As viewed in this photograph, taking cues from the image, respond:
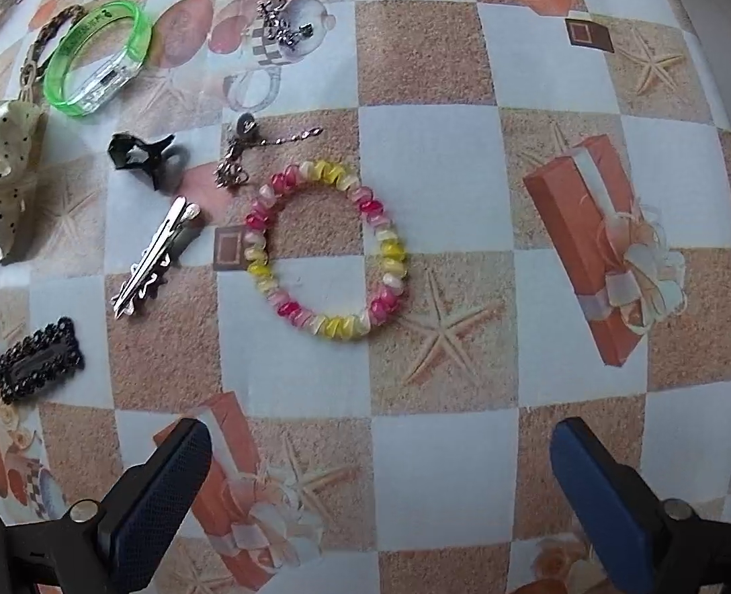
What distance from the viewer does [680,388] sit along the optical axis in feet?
0.502

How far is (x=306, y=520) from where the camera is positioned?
6.67 inches

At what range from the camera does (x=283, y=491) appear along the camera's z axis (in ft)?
0.559

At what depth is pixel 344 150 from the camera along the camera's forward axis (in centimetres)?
17.3

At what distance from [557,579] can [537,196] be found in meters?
0.190

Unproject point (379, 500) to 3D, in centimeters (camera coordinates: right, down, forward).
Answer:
(0.6, 9.1, 16.8)

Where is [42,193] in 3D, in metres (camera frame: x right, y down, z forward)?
(-0.191, -0.062, 0.183)

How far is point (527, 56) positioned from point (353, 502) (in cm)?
22.8

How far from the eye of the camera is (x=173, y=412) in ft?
0.572

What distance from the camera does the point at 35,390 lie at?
0.178 meters

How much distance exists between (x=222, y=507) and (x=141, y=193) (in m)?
0.158

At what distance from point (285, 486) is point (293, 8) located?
0.238 metres

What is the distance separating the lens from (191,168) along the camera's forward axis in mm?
177

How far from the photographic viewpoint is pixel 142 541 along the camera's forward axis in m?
0.068
